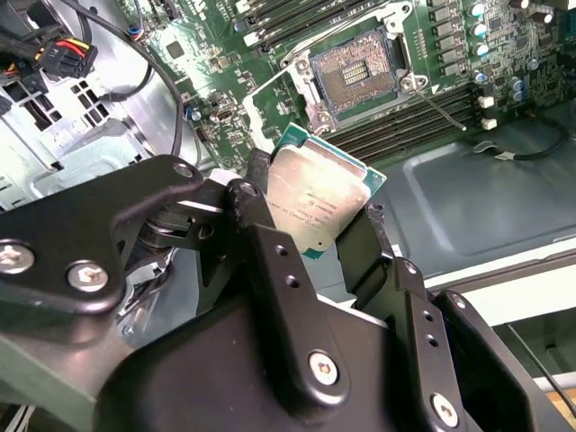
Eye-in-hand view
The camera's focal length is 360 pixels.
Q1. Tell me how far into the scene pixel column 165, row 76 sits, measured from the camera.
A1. 10.9 inches

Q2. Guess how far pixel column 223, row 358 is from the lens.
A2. 2.5 inches

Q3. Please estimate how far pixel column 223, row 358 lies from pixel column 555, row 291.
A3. 8.6 inches

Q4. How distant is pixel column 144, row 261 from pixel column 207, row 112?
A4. 8.9 inches

